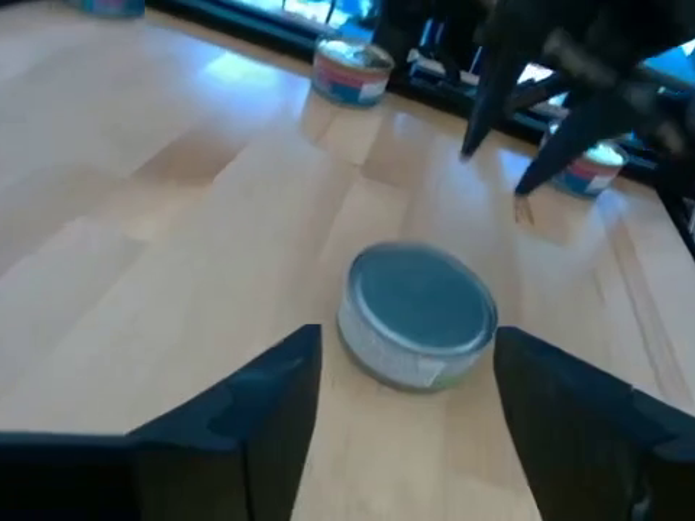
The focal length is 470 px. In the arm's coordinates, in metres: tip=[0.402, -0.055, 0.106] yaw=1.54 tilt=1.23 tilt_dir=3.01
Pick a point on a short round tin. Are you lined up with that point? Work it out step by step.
Short round tin: pixel (416, 316)
Where the gripper would land if lowered vertically: below the picture
Error right in the picture ≈ 0.045 m
Error up in the picture ≈ 0.097 m
Picture right, in the arm's axes = (cos(yaw), sin(yaw)) = (cos(1.54), sin(1.54)) = (0.031, 1.000)
Picture up, in the arm's axes = (-sin(yaw), cos(yaw)) = (-1.000, 0.031)
Move = error right × picture right + error up × picture up = 0.045 × (0.031, 1.000) + 0.097 × (-1.000, 0.031) = (-0.096, 0.048) m
Target = tip + move = (0.402, -0.055) + (-0.096, 0.048) = (0.306, -0.007) m
Length of the move = √((-0.096)² + 0.048²) = 0.107 m
Lined up (within 0.02 m)? 0.107 ≥ 0.02, so no
